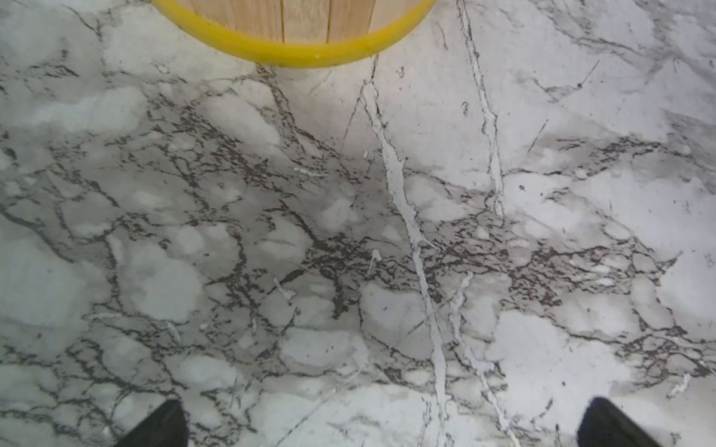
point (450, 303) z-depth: 17 cm
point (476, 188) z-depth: 18 cm
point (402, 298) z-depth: 17 cm
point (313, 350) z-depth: 16 cm
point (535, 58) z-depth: 20 cm
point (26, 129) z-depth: 16 cm
